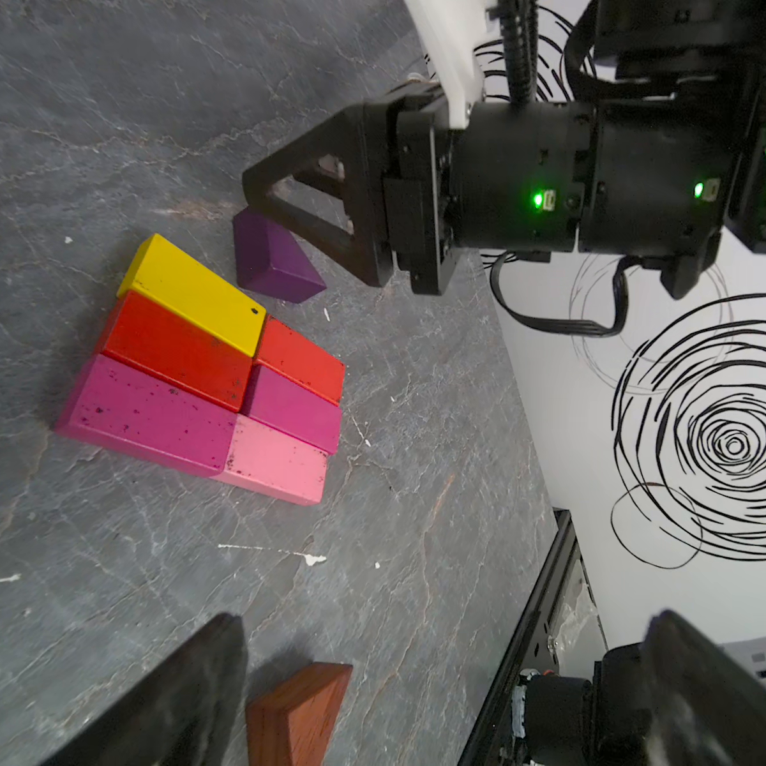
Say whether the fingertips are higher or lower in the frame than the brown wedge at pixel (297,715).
higher
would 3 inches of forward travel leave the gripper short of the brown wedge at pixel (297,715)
no
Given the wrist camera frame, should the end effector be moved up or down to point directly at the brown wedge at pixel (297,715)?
down
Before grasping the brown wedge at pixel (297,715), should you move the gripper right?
no
